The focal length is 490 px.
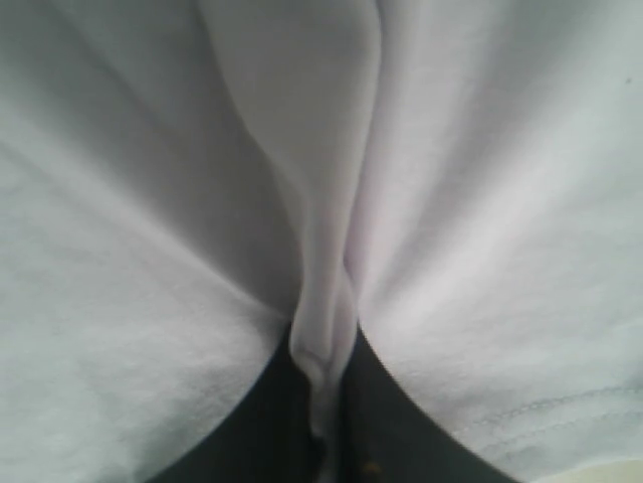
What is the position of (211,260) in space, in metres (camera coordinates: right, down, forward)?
(-0.025, 0.009, 0.115)

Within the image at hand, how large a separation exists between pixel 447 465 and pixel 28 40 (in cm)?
10.2

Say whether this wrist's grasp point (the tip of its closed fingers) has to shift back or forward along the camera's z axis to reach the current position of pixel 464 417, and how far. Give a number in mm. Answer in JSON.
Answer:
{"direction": "forward", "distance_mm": 21}

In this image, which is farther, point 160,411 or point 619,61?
point 160,411

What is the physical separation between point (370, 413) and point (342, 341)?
27mm

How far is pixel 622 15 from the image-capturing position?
0.10 m

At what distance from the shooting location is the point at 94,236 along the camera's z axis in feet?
0.37

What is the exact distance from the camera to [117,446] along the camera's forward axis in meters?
0.14

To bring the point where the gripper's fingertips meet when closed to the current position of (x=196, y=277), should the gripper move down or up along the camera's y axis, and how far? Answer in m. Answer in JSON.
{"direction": "up", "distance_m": 0.021}

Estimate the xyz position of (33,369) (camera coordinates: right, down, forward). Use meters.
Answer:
(-0.071, 0.037, 0.125)

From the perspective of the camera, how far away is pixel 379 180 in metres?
0.11

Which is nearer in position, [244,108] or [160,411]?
[244,108]

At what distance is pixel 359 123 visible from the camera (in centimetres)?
10.3

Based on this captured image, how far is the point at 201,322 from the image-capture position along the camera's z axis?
12.0 cm

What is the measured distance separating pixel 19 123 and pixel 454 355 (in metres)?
0.12

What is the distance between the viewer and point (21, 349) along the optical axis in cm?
12.2

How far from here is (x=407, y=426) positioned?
7.4 centimetres

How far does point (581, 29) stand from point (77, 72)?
0.10 m

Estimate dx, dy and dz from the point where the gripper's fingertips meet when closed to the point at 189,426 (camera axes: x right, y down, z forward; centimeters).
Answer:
(-3.6, 2.0, 1.2)

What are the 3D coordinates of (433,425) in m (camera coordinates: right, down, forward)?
(0.017, 0.031, 0.075)

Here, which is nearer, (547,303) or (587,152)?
(587,152)

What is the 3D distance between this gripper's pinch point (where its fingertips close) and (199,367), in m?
0.03

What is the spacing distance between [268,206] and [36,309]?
61 millimetres

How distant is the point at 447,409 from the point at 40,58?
0.427 feet

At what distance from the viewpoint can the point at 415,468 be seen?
0.207 ft
